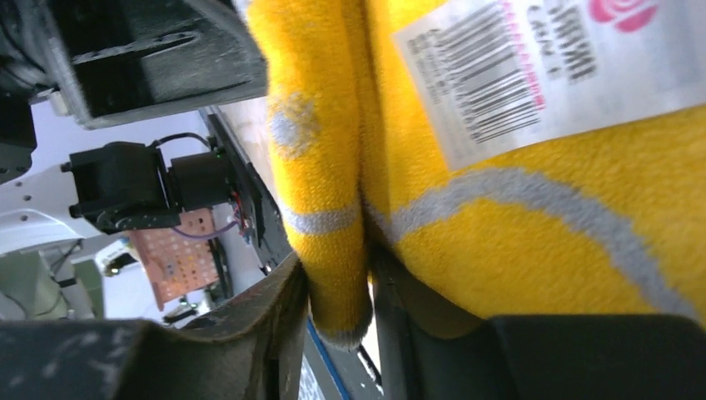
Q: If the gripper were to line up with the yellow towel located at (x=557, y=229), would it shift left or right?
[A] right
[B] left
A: A
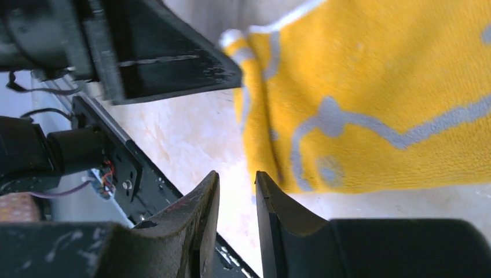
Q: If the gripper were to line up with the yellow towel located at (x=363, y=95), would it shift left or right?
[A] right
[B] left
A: A
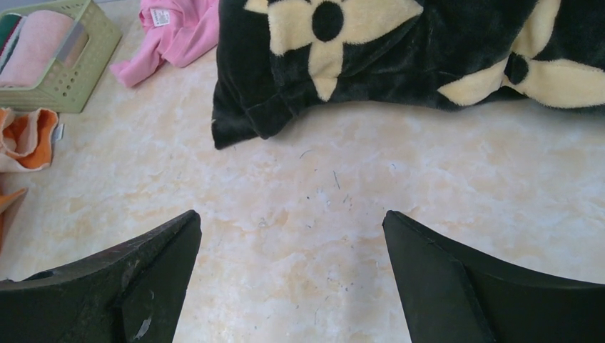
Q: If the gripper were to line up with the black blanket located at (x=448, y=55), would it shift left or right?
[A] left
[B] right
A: B
